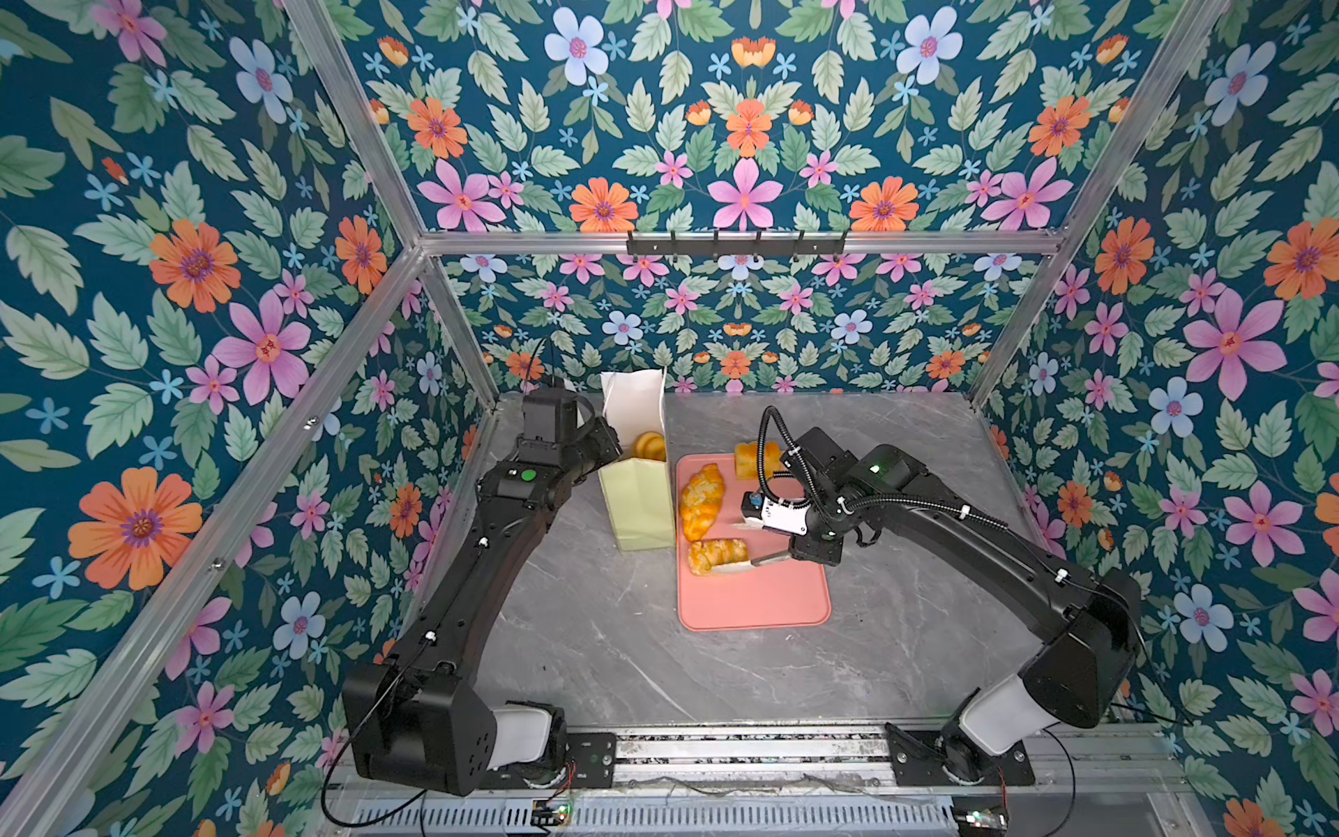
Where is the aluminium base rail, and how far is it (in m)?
(1124, 780), 0.744 m
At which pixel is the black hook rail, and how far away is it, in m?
(674, 246), 0.934 m
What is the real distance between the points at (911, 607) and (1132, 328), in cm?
58.1
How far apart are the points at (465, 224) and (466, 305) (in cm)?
18.9
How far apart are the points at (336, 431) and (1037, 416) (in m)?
1.279
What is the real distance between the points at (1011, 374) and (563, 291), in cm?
99.5
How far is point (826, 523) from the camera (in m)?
0.646
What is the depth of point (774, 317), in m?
1.104
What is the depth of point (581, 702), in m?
0.817
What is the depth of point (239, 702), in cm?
62.4
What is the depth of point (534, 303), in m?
1.068
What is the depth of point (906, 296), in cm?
106.0
